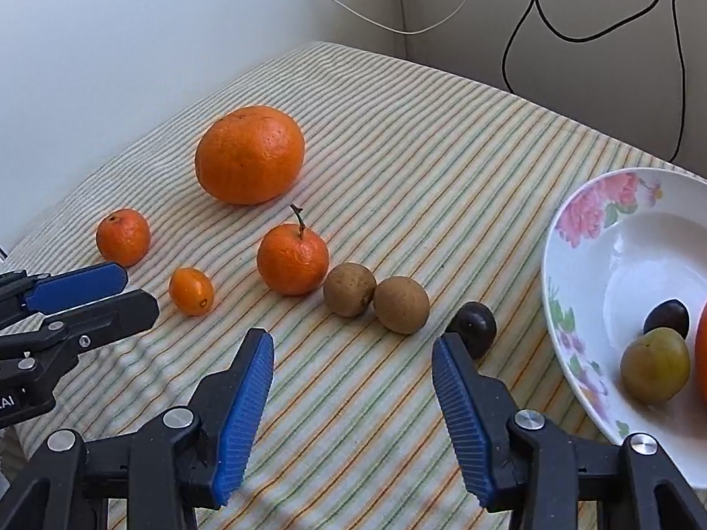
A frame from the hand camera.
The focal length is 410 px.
**If the green fruit near x=655, y=364 is tapped gently on its right side as the camera sees it, so it shifts a bit, are the orange near x=252, y=153 and the green fruit near x=655, y=364 further apart or closer together afterwards?**
Closer together

**Would the orange near x=252, y=153 have a smaller row number than the green fruit near x=655, y=364 in an image array where row 0 is the top?**
Yes

**Making a two-panel strip of the green fruit near x=655, y=364 and the orange near x=252, y=153 arranged as they are in the photo, which panel goes on the left, the orange near x=252, y=153 or the green fruit near x=655, y=364?**
The orange

**Judging sizes from this photo as if everything were the same distance away, would you underestimate or overestimate the size of the orange near x=252, y=153 relative to the green fruit near x=655, y=364?**
Underestimate

**Which of the green fruit near x=655, y=364 or the orange near x=252, y=153 would a wiper moving upward from the image's bottom border reach sooner?**
The green fruit

